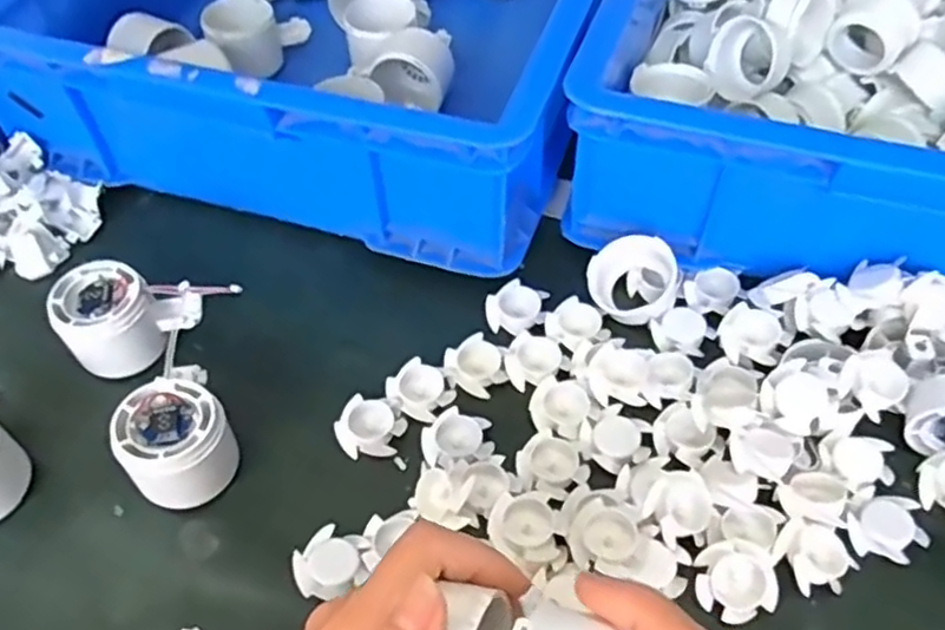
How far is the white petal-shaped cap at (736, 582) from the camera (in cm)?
39.0
